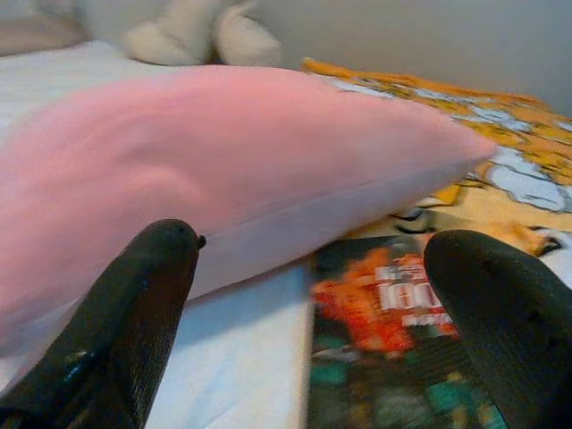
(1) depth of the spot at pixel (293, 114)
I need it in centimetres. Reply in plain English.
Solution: I'd estimate 24 cm.
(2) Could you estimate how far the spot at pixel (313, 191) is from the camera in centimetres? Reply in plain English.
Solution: 25 cm.
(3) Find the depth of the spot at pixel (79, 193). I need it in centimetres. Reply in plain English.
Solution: 19 cm from the camera.
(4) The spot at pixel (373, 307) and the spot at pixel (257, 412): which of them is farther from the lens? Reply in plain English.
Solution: It's the spot at pixel (373, 307).
